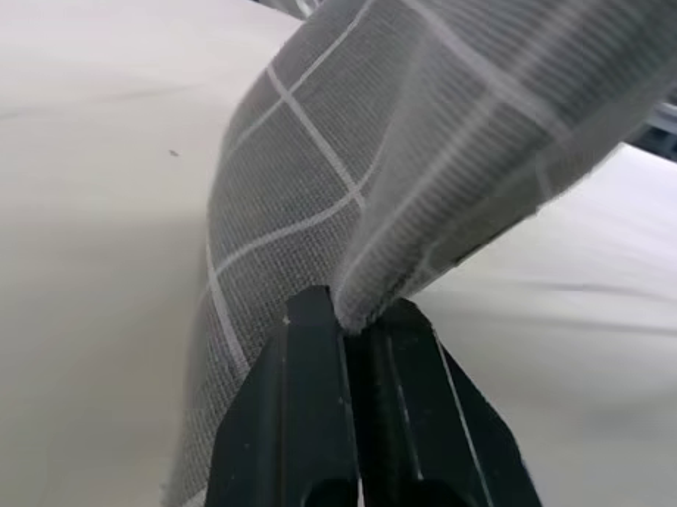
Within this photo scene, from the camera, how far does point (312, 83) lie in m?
0.145

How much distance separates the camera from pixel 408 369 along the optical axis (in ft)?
0.222

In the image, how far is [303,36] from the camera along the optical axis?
0.162m

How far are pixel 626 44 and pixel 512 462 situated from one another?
2.16 inches

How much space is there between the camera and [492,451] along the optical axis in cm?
6.2

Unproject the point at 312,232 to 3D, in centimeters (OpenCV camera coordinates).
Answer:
(-0.5, -0.4, 11.3)

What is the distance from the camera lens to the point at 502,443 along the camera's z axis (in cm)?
6.4

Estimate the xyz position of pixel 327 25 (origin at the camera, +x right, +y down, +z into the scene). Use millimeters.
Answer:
(-3, -60, 153)

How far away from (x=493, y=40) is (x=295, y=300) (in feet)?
0.137

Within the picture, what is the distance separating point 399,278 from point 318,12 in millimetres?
115

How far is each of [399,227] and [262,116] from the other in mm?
93

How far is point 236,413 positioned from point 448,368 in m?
0.025

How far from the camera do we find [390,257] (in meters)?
0.074

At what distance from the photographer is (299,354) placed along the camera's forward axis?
6.8cm

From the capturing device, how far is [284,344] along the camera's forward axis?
7.0cm

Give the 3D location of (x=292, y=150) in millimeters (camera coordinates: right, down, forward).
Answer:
(-11, -24, 135)

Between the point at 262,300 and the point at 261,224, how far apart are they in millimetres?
22

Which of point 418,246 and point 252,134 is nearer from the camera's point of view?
point 418,246

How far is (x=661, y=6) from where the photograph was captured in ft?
0.257
